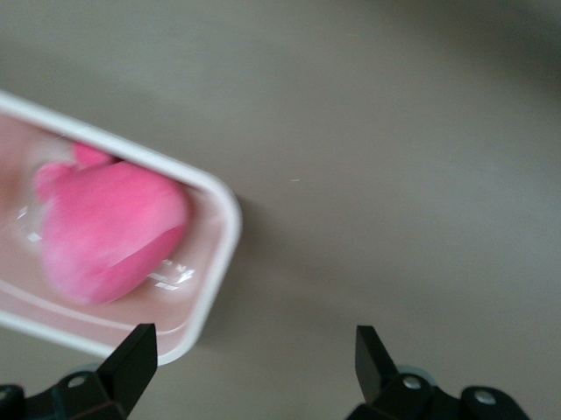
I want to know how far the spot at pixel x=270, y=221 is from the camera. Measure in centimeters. roughly 51.1 centimeters
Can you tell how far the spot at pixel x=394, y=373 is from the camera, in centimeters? roughly 11.5 centimeters
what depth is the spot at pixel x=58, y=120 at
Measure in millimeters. roughly 352 millimeters
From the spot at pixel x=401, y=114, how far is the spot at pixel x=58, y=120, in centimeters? roughly 43.6 centimeters
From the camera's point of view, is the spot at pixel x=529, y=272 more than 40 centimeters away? yes
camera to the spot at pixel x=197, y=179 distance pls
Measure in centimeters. roughly 36.5 centimeters
